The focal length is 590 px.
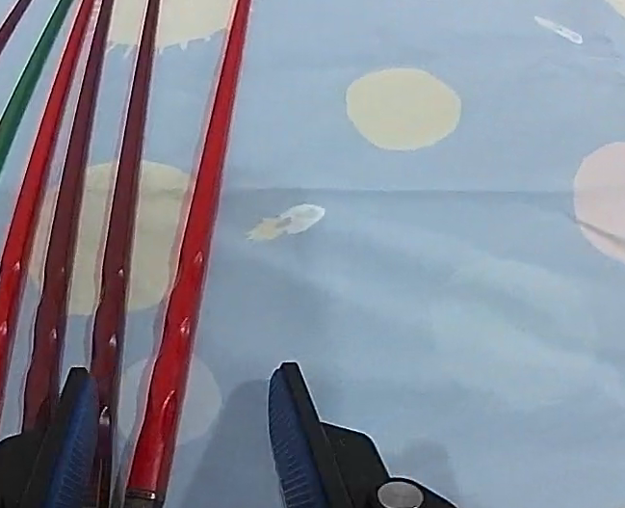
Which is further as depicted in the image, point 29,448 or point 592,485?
point 592,485

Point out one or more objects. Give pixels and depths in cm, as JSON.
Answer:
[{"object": "outermost red chopstick", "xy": [210, 189], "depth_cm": 16.2}, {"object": "table", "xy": [515, 189], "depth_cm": 16.2}]

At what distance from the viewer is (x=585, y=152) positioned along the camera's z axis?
0.168 meters

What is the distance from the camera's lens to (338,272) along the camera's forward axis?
149 mm

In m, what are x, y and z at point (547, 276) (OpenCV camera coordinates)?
(0.062, 0.006, 0.147)

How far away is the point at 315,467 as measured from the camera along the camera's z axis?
0.090m

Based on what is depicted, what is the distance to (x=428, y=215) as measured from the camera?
0.517 ft

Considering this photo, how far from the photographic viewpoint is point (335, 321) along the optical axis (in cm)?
14.2

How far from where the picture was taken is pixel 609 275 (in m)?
0.147

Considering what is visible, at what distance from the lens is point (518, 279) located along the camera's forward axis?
0.147m

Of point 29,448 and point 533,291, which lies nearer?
point 29,448

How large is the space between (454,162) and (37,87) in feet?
0.468

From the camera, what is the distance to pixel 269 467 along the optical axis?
0.124 m

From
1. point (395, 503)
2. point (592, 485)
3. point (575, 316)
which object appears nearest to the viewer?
point (395, 503)

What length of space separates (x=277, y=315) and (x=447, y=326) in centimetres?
4.1

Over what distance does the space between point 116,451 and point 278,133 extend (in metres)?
0.100

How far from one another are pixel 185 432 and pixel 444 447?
0.190 feet

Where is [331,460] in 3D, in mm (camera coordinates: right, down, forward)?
(4, 33, 91)
